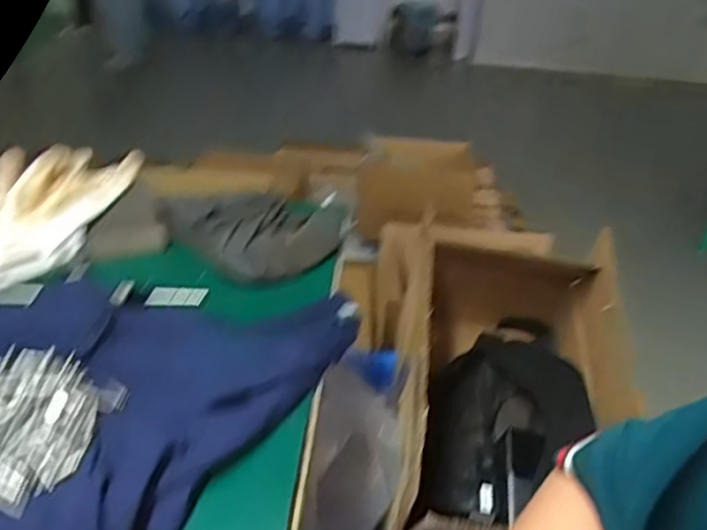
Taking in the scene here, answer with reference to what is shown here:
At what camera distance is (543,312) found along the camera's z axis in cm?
78.2

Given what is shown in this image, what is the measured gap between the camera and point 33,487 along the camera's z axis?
0.341 metres

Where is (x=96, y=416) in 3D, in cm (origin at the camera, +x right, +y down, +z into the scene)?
(-15.8, 9.3, 39.0)

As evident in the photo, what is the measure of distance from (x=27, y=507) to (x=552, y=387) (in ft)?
1.798

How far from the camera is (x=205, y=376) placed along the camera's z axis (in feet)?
1.320

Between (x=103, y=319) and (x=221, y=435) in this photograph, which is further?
(x=103, y=319)

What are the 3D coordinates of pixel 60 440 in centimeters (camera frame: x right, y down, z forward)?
(-16.6, 9.9, 35.9)

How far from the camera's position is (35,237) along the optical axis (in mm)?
501

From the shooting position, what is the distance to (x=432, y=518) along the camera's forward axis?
452 millimetres

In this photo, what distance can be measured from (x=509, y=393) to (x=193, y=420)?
462 millimetres

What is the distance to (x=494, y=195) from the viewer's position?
2.027m

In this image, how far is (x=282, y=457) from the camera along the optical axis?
37.3 centimetres

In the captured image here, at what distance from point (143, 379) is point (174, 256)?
0.525 feet

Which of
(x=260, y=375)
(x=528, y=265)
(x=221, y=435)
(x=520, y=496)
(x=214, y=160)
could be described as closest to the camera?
(x=221, y=435)

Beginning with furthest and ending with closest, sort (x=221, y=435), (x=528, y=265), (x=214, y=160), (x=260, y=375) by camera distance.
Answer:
(x=214, y=160), (x=528, y=265), (x=260, y=375), (x=221, y=435)

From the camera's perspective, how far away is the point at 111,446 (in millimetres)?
347

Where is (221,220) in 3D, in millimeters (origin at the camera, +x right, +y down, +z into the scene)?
(-118, -40, 567)

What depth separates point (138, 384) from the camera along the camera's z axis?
0.405m

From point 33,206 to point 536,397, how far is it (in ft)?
1.836

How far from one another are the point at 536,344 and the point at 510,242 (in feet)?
1.120

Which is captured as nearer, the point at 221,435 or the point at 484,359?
the point at 221,435

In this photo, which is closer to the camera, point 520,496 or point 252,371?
point 252,371

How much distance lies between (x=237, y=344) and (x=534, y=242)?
727 millimetres
